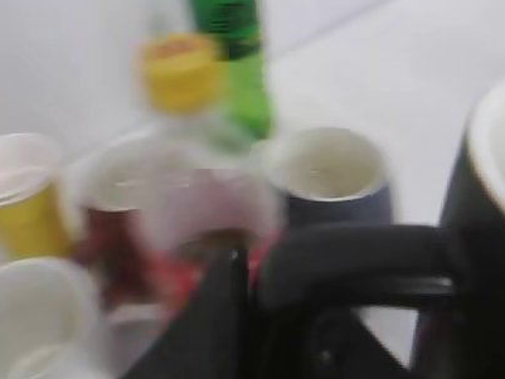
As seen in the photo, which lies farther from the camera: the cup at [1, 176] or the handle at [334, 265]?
the cup
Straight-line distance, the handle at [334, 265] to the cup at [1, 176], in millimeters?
397 mm
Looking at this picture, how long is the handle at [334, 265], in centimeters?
2.6 cm
